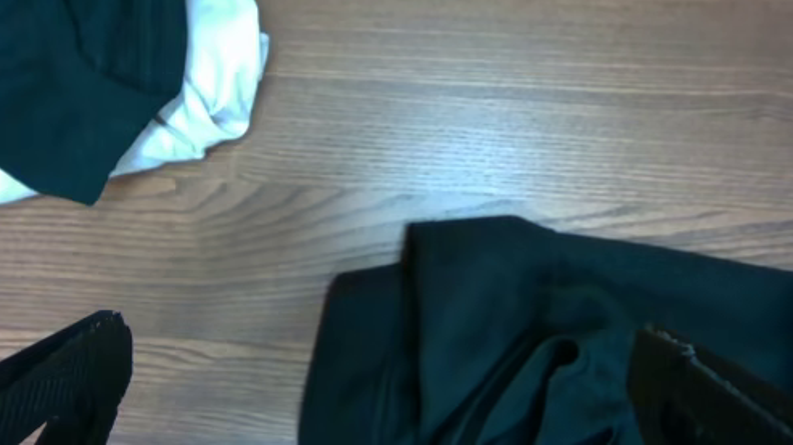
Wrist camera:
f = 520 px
If you stood in front of the camera looking at it, would the black cloth at 29,37 be on your left?
[A] no
[B] yes
Answer: A
If the black cloth at 29,37 must leave the photo by the nearest side, which way does it travel, right or left?
[A] left
[B] right
Answer: A
